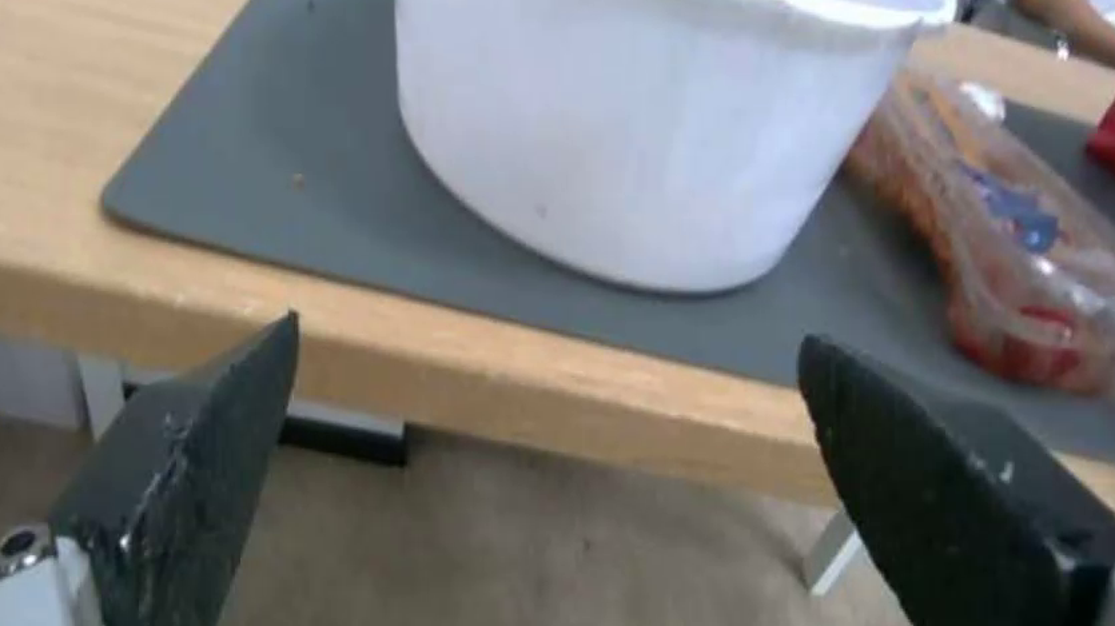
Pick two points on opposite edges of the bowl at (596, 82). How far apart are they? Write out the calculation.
Physical size ≈ 18.1 cm
Endpoints: (397, 82), (887, 82)
Size in pixels = 887 - 397 = 490 px
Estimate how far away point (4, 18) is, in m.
0.281
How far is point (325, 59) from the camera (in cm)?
31.7
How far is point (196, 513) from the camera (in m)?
0.091
